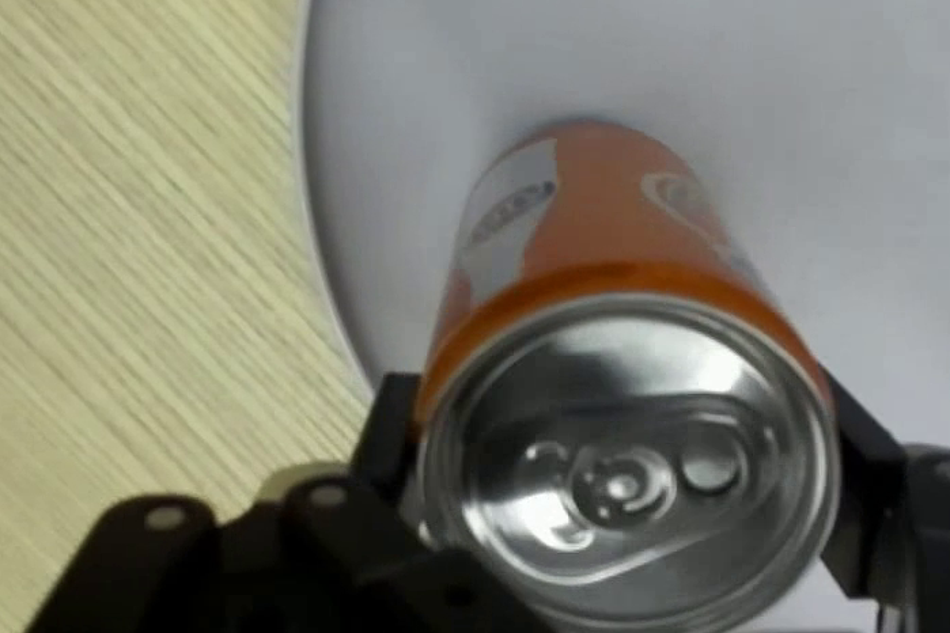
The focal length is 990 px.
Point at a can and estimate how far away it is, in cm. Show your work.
Pixel: (631, 447)
Endpoints: (421, 383), (825, 383)
Apparent size = 825 - 421 = 404 px
Actual size ≈ 5.4 cm
Distance from the camera = focal length · actual size / apparent size = 990 · 5.4 / 404 = 13.2 cm
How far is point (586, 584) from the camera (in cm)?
14.2
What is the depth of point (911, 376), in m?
0.224
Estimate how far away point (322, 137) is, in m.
0.215
